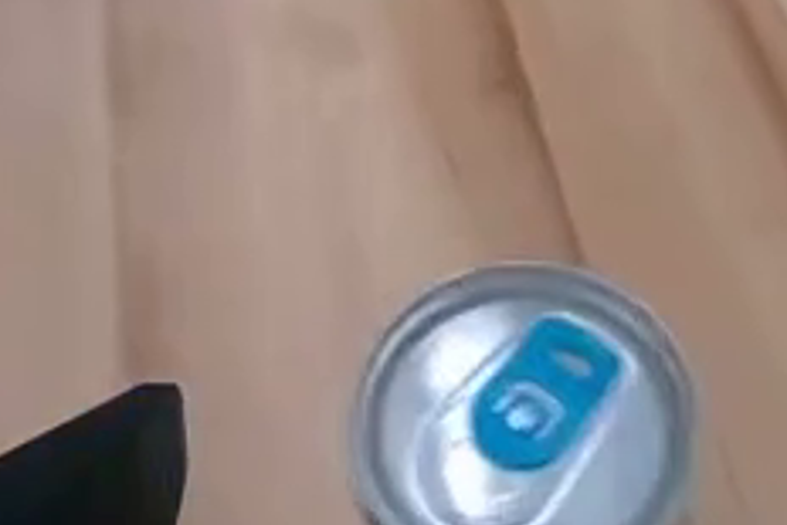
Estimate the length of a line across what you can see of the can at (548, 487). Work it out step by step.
Real size ≈ 4.8 cm
Edges: (357, 487), (690, 487)
Size in pixels = 690 − 357 = 333 px
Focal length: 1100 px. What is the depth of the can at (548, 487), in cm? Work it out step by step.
Distance from the camera = focal length × real size / size in pixels = 1100 × 4.8 / 333 = 15.9 cm
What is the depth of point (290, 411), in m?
0.307
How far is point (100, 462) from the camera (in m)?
0.086
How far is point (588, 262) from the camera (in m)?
0.328
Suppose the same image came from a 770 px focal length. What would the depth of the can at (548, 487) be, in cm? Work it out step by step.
Distance from the camera = focal length × real size / size in pixels = 770 × 4.8 / 333 = 11.1 cm
